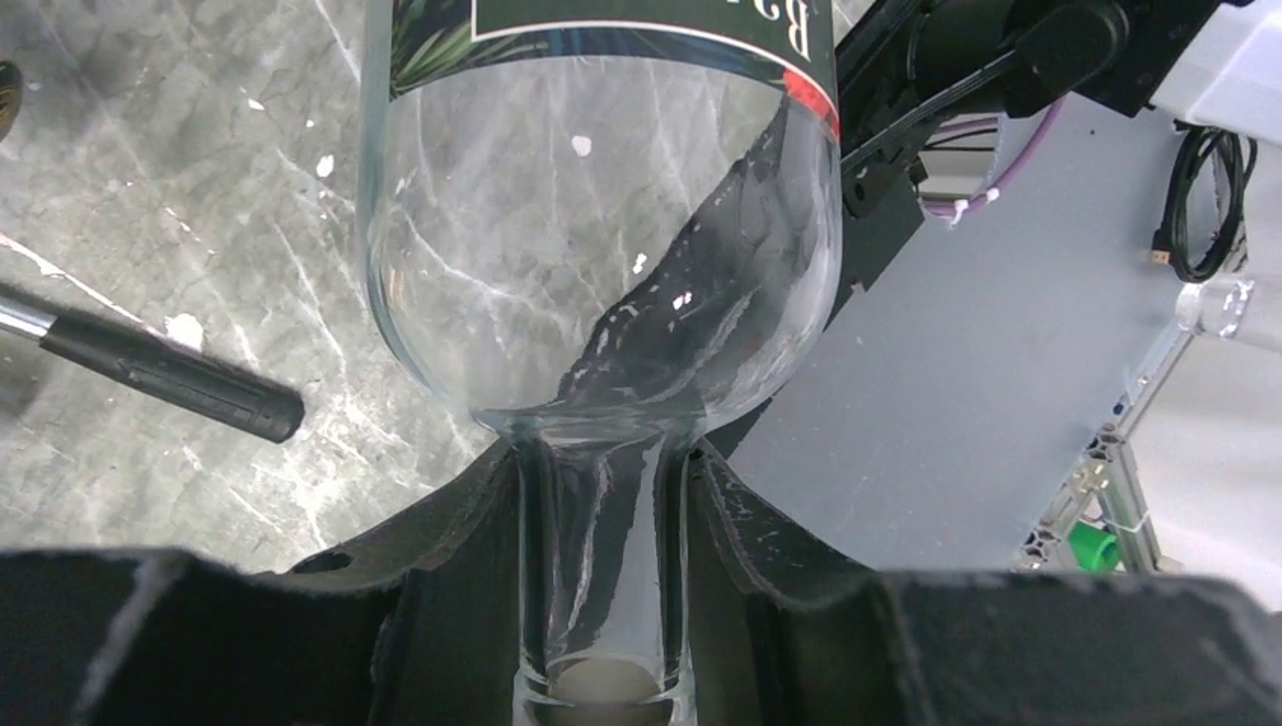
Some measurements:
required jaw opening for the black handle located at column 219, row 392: 0.7 inches
